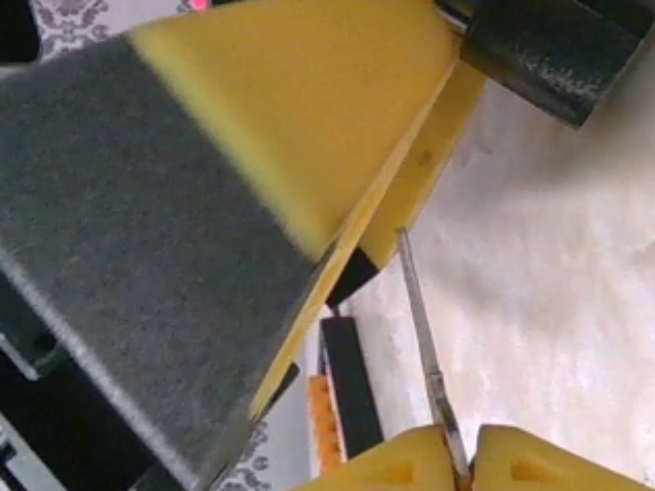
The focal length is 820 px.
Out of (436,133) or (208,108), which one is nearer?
(208,108)

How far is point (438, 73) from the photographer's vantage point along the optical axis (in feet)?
0.387

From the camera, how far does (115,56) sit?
0.319ft

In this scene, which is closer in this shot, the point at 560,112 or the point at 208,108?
the point at 208,108

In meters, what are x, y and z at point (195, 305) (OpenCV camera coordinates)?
(-0.015, 0.007, 0.097)

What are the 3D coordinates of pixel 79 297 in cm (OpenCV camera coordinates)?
(-2.7, 0.5, 9.6)

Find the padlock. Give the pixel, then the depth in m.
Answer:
[556,46], 0.133 m

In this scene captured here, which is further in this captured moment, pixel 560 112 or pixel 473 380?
pixel 473 380

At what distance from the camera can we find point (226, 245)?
3.80 inches

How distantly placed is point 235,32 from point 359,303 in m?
0.357

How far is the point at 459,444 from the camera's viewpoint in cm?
8.8

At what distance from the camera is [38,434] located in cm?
11.9

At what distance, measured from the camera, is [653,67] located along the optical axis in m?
0.133

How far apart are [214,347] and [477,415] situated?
0.170 meters

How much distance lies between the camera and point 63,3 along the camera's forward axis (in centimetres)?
78.5

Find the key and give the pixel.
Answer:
[425,347]

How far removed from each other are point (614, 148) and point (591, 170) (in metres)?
0.011

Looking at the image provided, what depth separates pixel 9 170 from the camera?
97mm
